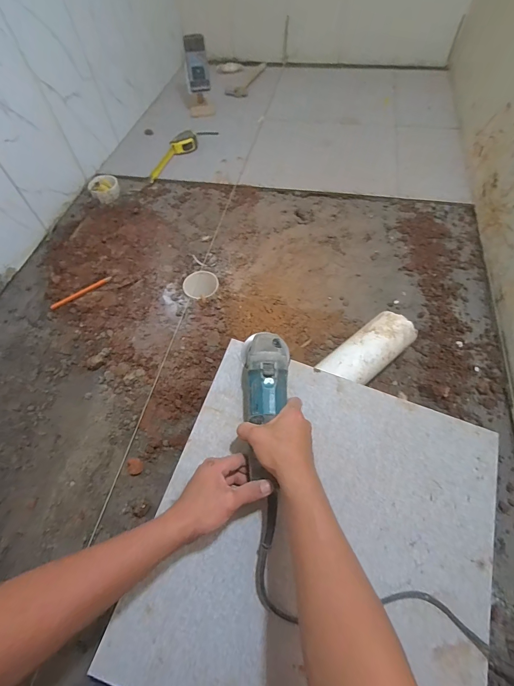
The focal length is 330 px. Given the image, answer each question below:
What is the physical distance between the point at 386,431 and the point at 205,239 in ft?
2.27

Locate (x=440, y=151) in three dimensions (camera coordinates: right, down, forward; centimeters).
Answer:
(61.5, -64.2, 109.4)

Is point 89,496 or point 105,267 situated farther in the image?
point 105,267

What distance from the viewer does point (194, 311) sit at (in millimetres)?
803

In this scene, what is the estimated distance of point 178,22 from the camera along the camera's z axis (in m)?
1.49

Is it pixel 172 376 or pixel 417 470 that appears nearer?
pixel 417 470

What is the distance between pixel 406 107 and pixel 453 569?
4.893 ft

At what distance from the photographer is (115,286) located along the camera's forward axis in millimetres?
862

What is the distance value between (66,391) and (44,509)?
0.772 feet

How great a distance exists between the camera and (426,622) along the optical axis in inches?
17.84

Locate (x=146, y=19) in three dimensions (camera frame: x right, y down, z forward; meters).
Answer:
(-0.429, -1.256, 1.269)

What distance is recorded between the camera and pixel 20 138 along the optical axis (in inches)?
32.92

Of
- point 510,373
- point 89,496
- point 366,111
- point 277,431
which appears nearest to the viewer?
point 277,431

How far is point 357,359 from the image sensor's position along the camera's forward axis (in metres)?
0.62

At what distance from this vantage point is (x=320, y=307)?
797mm

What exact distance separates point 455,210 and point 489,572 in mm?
915

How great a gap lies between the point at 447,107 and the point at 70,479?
1.67 m

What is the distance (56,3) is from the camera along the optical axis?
886 millimetres

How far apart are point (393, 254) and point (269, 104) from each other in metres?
0.96

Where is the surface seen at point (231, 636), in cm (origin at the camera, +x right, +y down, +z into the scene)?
(-3.4, 39.0, 43.4)

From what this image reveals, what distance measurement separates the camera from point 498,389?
0.67 metres

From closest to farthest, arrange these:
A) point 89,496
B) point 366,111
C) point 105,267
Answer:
point 89,496 → point 105,267 → point 366,111

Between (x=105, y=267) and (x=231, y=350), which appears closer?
(x=231, y=350)
